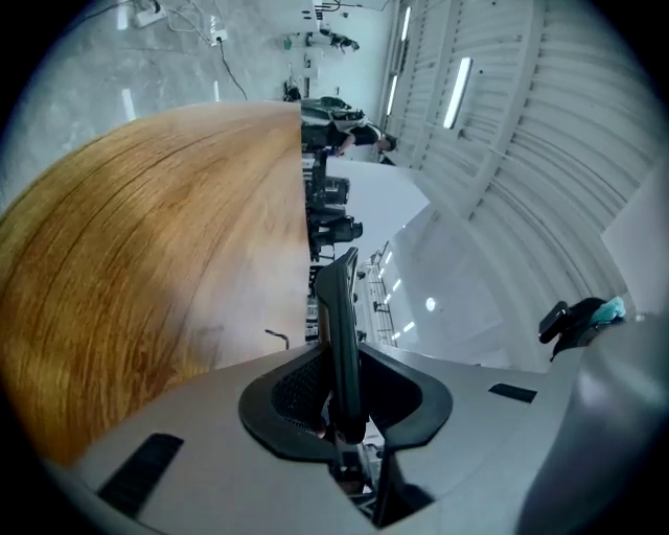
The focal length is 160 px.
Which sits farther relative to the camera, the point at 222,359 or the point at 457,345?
the point at 457,345

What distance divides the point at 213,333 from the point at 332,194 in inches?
132.48

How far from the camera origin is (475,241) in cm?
158.1

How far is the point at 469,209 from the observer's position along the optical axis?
177.9 cm

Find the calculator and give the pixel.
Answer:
(341, 303)

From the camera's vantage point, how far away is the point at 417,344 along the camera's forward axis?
5.847 metres

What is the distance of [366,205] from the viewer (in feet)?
12.277

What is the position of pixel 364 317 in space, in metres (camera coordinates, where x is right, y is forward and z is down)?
(1.012, 6.215, 2.097)

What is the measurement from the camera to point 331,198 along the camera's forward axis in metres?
3.184

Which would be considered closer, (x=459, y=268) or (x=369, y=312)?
(x=459, y=268)

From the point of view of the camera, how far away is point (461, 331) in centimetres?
425.7

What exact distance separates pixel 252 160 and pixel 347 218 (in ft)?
7.373

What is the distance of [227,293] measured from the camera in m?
0.171

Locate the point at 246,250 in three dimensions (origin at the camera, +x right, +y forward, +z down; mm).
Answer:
(-143, 222, -24)

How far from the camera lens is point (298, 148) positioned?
1.809 feet

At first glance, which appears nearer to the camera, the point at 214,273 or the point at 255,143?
the point at 214,273

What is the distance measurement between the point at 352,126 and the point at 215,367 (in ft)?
6.974

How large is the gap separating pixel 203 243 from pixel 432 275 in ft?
22.788
